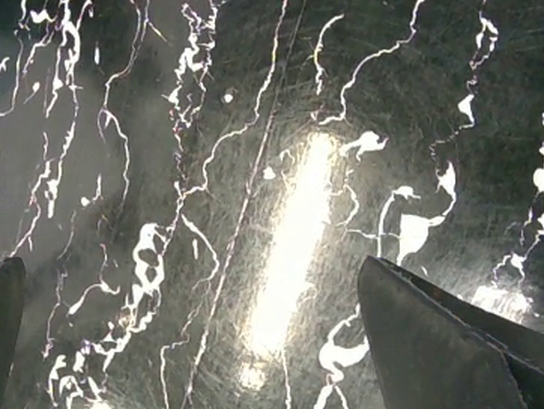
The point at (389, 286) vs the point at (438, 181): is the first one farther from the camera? No
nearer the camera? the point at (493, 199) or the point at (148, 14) The point at (493, 199)
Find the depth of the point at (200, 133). 336 mm
